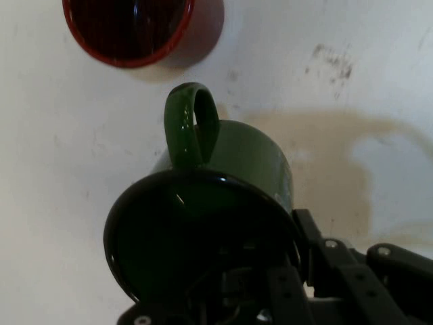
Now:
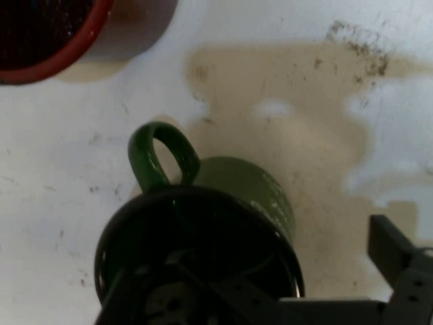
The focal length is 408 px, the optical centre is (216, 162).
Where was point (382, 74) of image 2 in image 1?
[348, 77]
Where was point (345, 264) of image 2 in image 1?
[325, 207]
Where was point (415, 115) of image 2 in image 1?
[369, 104]
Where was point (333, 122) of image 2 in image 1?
[317, 109]
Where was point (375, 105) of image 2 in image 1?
[343, 98]
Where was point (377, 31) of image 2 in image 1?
[344, 51]
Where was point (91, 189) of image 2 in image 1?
[155, 153]
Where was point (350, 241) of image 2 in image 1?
[328, 191]
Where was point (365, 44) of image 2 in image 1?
[336, 58]
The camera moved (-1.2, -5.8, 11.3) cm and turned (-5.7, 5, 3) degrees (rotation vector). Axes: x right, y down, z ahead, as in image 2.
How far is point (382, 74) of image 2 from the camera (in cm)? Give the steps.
Match in image 1: (348, 77)
Lens distortion: small
With the camera's turn undone = (348, 77) rotated by (5.7, -5, -3) degrees = (307, 30)
Disparity in x = 307 - 382 = -75 px
Pixels from centre = 307 - 216 = 91 px
Depth = (focal length × move right - pixels from centre × move ahead) / disparity = (408 × (-1.2) - 91 × 11.3) / (-75) = (-489.6 - 1028.3) / (-75) = -1517.9 / (-75) = 20.2 cm
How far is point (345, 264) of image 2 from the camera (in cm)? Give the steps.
Match in image 1: (325, 207)
Lens distortion: small
With the camera's turn undone = (325, 207) rotated by (5.7, -5, -3) degrees = (288, 161)
Disparity in y = 161 - 264 = -103 px
Pixels from centre = 161 - 162 = -1 px
Depth = (focal length × move down - pixels from centre × move ahead) / disparity = (408 × (-5.8) - (-1) × 11.3) / (-103) = (-2366.4 - (-11.3)) / (-103) = -2355.1 / (-103) = 22.9 cm
